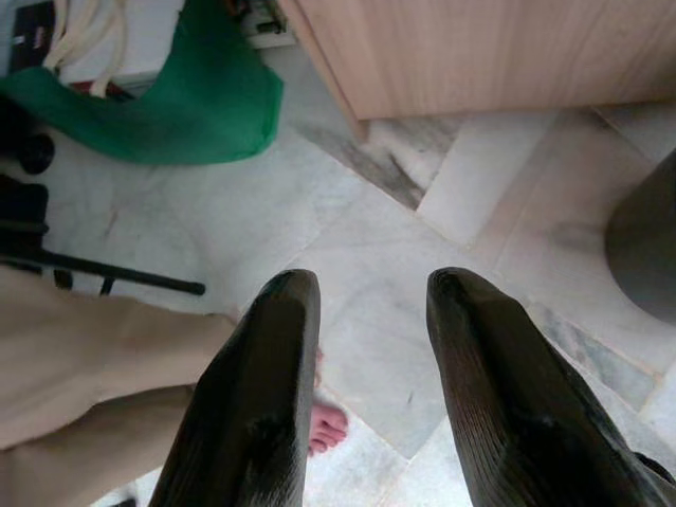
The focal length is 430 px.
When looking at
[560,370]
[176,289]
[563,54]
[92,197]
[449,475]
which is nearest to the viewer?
[560,370]

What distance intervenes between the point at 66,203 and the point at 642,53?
3.357 feet

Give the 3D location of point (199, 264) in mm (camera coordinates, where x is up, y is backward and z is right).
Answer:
(-21, -829, -264)

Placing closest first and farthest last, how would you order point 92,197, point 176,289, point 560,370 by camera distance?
point 560,370, point 176,289, point 92,197

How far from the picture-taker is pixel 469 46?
1.558 feet

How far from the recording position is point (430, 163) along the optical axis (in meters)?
0.729

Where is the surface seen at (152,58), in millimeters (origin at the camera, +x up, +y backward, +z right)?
(272, -603, -258)

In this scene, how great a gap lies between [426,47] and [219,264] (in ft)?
1.738

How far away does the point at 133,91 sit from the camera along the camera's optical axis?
628 millimetres

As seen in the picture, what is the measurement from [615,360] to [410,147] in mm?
449

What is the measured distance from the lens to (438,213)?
0.713m

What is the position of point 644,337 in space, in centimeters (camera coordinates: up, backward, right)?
(-11.8, -60.3, 43.4)

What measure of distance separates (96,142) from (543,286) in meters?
0.800

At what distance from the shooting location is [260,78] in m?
0.790

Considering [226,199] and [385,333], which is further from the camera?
[226,199]

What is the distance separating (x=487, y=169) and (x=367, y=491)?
1.784 feet

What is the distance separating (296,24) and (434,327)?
0.446 meters

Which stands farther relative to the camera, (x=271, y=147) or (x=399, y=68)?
(x=271, y=147)

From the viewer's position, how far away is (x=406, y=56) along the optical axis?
1.645 feet

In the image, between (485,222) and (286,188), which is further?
(286,188)

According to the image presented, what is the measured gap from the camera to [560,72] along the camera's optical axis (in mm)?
516

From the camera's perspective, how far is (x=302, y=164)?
0.798m

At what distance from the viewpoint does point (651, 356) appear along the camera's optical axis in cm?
59.7
